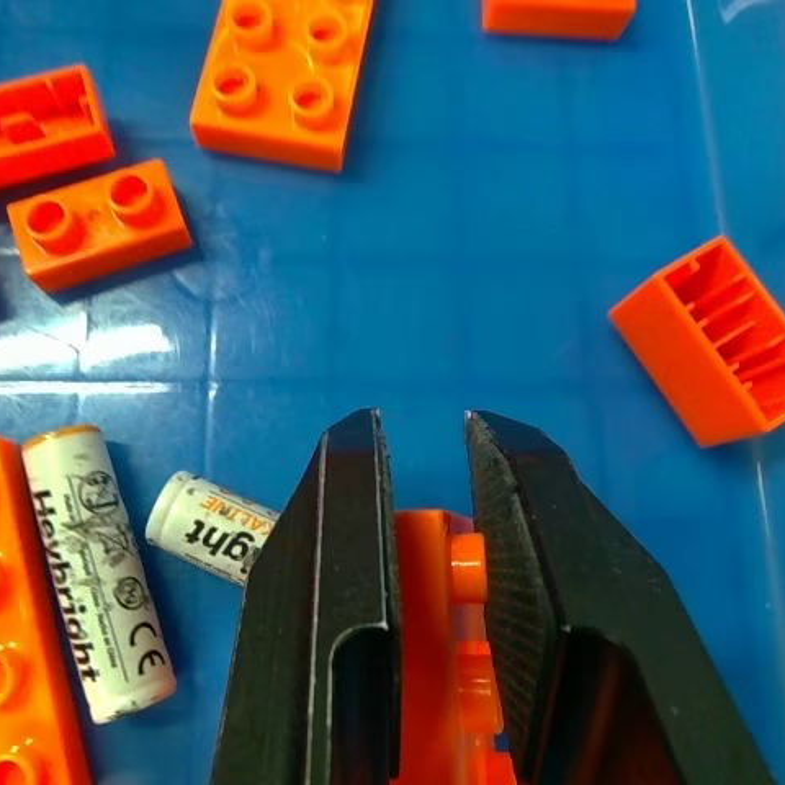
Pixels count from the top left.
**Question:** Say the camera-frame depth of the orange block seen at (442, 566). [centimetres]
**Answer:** About 8.7 centimetres

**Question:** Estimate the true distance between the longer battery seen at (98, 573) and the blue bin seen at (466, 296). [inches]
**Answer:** About 3.4 inches

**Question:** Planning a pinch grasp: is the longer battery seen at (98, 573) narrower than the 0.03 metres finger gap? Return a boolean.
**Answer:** True

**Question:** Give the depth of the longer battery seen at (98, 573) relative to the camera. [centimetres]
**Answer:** About 10.6 centimetres

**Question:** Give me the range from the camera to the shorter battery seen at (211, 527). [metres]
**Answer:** About 0.110 metres

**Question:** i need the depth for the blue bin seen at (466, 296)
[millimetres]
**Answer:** About 133 millimetres

